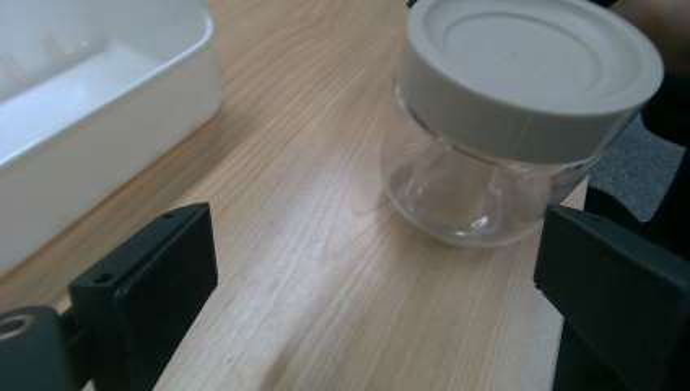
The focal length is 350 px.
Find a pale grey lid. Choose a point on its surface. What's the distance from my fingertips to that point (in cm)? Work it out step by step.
Where the fingertips would meet: pixel (375, 219), depth ≈ 11.4 cm
Pale grey lid: pixel (531, 74), depth ≈ 11.3 cm
Forward = object depth − fingertip depth = 11.3 − 11.4 = -0.1 cm
Right of the fingertips ≈ 5.0 cm
Down from the fingertips ≈ -4.7 cm
Straight-line distance = √(forward² + right² + down²) = √((-0.1)² + 5.0² + (-4.7)²) = 6.9 cm
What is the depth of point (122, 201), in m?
0.176
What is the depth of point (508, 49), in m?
0.121
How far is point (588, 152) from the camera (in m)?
0.104
